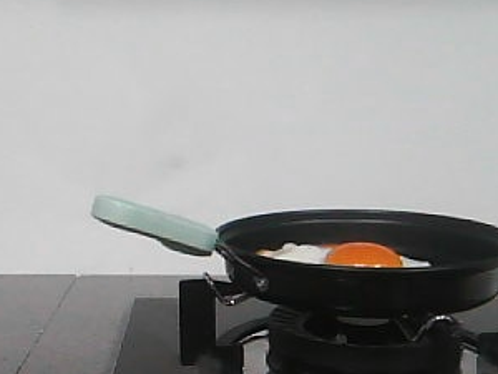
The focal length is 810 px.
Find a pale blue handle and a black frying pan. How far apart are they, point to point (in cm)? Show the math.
Pale blue handle: at (180, 233), depth ~ 38.0 cm
Black frying pan: at (442, 236), depth ~ 49.1 cm
Gap across the image ~ 15.6 cm
Depth gap = 49.1 - 38.0 = 11.1 cm
Distance = sqrt(gap across the image**2 + depth gap**2) = sqrt(15.6**2 + 11.1**2) = 19.1 cm
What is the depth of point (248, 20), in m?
0.696
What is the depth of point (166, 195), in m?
0.736
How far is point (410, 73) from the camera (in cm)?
70.9
